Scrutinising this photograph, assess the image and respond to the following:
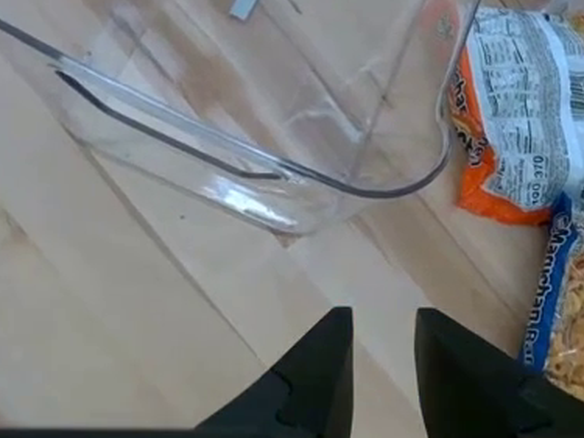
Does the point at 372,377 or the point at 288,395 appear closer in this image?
the point at 288,395

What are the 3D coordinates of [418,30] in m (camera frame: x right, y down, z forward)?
(0.078, -0.116, 0.308)

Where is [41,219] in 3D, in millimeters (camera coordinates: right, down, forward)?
(-113, 0, 236)

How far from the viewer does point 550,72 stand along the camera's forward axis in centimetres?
28.0

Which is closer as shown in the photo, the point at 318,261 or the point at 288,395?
the point at 288,395

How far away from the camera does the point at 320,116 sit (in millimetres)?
279

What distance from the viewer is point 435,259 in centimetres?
27.2

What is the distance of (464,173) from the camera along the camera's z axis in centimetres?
28.0

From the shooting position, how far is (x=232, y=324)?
0.241m

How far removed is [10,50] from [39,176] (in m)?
0.065

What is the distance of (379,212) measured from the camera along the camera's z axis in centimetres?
27.2

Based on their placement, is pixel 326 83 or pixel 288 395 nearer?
pixel 288 395

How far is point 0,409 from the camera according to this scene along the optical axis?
21.3 centimetres

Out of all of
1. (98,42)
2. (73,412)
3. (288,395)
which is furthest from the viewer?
(98,42)

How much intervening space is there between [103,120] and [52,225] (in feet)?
0.184

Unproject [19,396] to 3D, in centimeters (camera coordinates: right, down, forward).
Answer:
(-11.4, 7.5, 21.6)

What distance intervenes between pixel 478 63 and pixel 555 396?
252mm

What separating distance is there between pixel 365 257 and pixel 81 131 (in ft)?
0.502

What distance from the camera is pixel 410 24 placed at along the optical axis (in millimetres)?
307

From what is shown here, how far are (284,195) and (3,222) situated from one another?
0.129 m

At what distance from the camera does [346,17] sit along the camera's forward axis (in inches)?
11.75

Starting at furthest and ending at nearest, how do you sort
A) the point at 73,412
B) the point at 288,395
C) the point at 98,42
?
the point at 98,42, the point at 73,412, the point at 288,395

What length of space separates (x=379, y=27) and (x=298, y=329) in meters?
0.185
